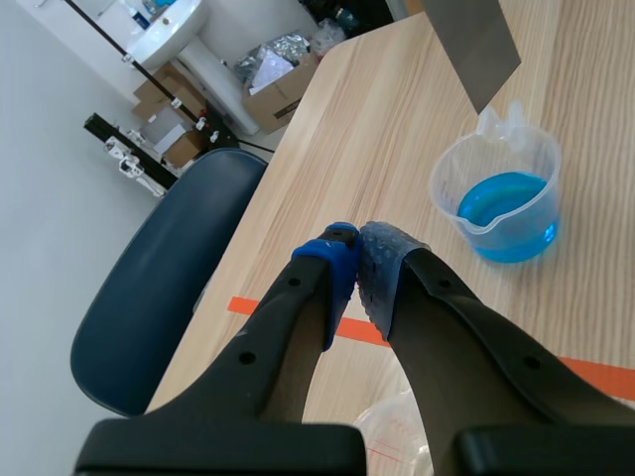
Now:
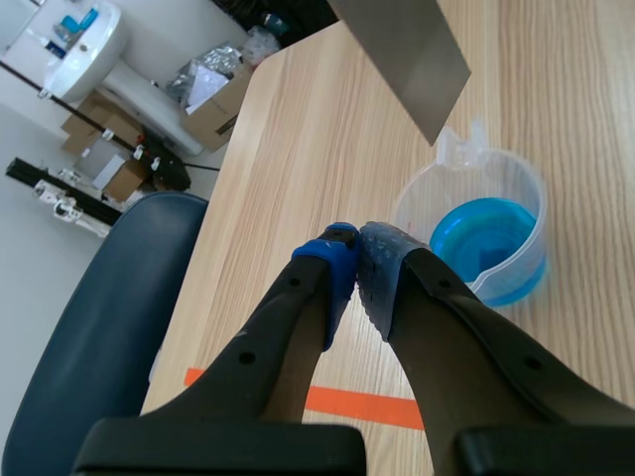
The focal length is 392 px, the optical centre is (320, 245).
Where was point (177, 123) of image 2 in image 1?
[238, 102]
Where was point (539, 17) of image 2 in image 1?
[595, 26]
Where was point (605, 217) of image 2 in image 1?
[618, 200]
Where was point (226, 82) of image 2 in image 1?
[291, 69]
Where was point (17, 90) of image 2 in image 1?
[102, 54]
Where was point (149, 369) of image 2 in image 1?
[195, 301]
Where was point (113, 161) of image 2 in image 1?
[175, 129]
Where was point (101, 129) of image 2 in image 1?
[171, 97]
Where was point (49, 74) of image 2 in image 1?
[132, 42]
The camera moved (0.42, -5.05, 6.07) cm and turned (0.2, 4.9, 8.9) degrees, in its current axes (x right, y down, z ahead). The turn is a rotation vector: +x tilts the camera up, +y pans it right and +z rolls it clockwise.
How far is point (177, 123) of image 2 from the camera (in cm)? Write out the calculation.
In image 1: (238, 102)
Lens distortion: small
With the camera's turn undone = (238, 102) rotated by (-0.2, -4.9, -8.9) degrees = (181, 117)
Disparity in y = 117 - 123 = -6 px, too small to triangulate
Estimated depth: about 214.9 cm
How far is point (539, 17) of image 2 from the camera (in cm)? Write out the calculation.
In image 1: (595, 26)
Lens distortion: small
With the camera's turn undone = (595, 26) rotated by (-0.2, -4.9, -8.9) degrees = (513, 3)
Disparity in x = 513 - 539 = -26 px
Pixels from centre = 513 - 320 = 193 px
Depth = (focal length * move right - pixels from centre * move ahead) / disparity = (392 * 0.42 - 193 * 6.07) / (-26) = (164.64 - 1171.51) / (-26) = -1006.87 / (-26) = 38.7 cm
